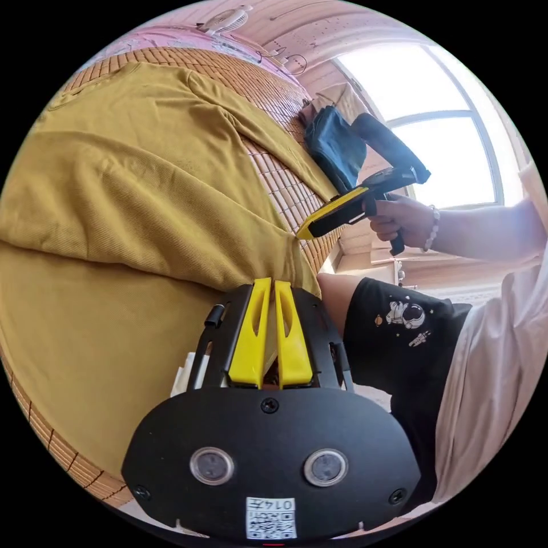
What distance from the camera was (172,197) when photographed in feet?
0.374

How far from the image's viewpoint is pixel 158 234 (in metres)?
0.102

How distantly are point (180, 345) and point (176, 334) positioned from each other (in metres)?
0.010

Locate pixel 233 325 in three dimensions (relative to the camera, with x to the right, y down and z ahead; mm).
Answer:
(-23, 24, 81)

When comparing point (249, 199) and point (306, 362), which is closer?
point (306, 362)

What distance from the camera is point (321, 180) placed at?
0.362 meters

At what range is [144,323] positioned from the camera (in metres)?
0.101

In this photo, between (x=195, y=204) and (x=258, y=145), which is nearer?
(x=195, y=204)

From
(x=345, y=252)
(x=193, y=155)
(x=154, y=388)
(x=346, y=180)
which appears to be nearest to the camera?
(x=154, y=388)

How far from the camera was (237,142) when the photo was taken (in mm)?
169

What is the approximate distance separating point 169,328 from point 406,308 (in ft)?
1.141

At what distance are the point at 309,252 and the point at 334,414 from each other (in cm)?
26.0

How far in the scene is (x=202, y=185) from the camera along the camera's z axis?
4.96 inches

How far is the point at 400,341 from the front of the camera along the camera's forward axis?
218 mm

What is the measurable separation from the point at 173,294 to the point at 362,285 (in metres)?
0.326

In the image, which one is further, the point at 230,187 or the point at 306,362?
the point at 230,187

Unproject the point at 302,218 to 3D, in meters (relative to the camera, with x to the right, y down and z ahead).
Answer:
(0.047, -0.112, 0.281)

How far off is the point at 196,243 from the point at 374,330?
0.301m

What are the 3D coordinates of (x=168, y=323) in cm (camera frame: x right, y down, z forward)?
(-9.2, 3.7, 11.5)

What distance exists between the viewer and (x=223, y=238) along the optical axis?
0.141 m

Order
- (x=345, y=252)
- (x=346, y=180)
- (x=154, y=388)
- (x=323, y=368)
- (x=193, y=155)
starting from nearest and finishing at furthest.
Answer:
(x=323, y=368)
(x=154, y=388)
(x=193, y=155)
(x=346, y=180)
(x=345, y=252)

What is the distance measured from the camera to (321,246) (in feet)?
1.049

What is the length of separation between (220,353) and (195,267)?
3.16 inches
